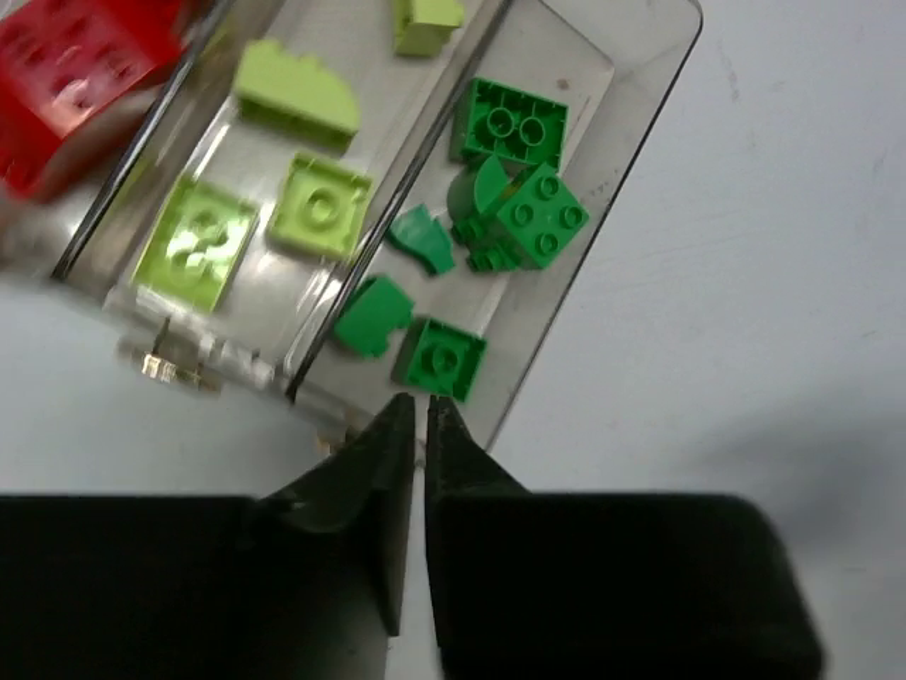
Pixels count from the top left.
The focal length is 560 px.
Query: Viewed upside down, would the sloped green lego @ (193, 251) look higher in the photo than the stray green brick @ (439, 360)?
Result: No.
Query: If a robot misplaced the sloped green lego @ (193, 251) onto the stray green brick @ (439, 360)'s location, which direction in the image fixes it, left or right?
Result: Left.
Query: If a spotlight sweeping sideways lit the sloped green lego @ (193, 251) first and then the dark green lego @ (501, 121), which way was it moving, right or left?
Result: Right.
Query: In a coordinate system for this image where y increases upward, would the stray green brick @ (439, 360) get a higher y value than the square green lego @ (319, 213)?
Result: No.
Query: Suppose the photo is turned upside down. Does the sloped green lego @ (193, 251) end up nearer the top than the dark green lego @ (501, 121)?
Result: Yes.
